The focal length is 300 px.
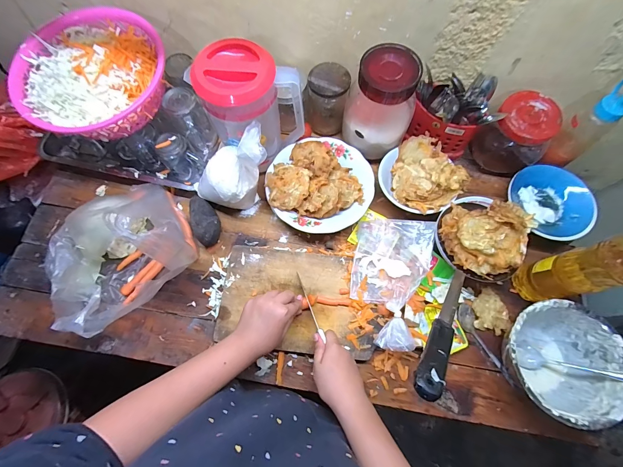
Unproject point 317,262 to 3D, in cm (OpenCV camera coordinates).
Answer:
(1.1, 5.6, 57.4)

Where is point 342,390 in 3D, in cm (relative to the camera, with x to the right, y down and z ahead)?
(4.3, 21.6, 41.4)

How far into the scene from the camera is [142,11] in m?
0.59

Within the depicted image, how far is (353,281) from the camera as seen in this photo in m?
0.56

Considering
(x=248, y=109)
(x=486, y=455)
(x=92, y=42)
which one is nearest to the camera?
(x=248, y=109)

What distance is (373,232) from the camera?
1.949 ft

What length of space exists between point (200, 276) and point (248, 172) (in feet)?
0.72

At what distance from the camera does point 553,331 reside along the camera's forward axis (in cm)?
53.3

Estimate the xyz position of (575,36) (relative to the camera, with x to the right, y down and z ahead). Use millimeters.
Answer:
(415, -310, 473)

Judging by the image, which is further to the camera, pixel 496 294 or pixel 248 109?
pixel 496 294

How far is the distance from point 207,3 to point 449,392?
2.659ft

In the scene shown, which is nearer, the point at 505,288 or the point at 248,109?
the point at 248,109

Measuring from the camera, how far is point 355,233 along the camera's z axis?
0.60 m

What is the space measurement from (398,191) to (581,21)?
36.3 centimetres

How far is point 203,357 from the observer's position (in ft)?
1.35

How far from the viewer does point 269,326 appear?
0.44 meters

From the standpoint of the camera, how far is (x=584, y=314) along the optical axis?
478 mm

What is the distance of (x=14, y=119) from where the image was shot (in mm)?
643

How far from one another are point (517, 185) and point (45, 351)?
5.267 feet

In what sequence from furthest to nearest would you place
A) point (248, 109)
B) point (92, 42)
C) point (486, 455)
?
point (486, 455) → point (92, 42) → point (248, 109)

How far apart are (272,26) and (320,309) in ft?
1.74

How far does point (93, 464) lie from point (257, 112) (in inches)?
18.53
